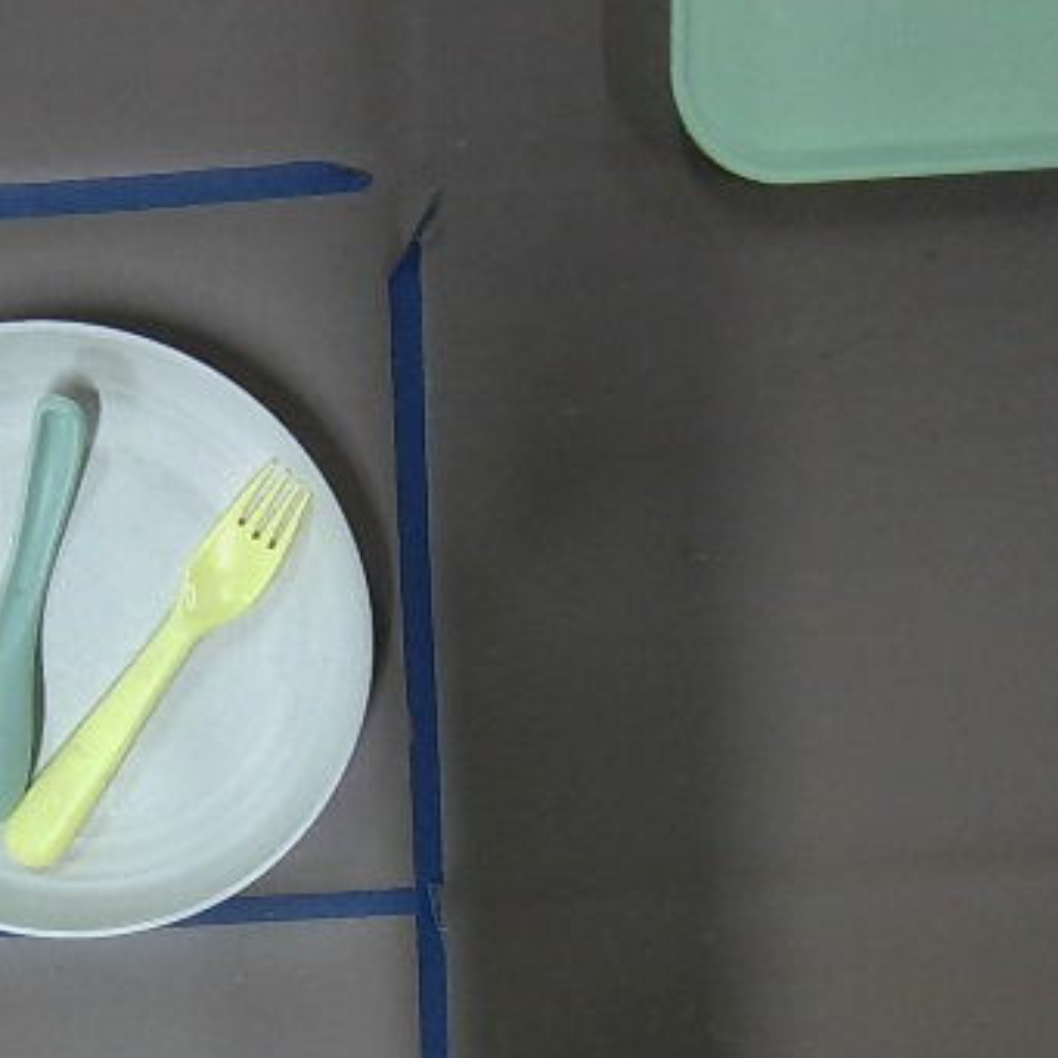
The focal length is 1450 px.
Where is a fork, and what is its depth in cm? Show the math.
Pixel: (246, 547)
Edges: (23, 864), (296, 476)
Apparent span = √((296 − 23)² + (864 − 476)²) = 474 px
Physical span ≈ 15.8 cm
Depth = focal length × physical span / apparent span = 1450 × 15.8 / 474 = 48.3 cm
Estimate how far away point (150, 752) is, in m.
0.489
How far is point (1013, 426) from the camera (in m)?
0.453
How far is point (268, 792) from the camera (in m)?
0.485
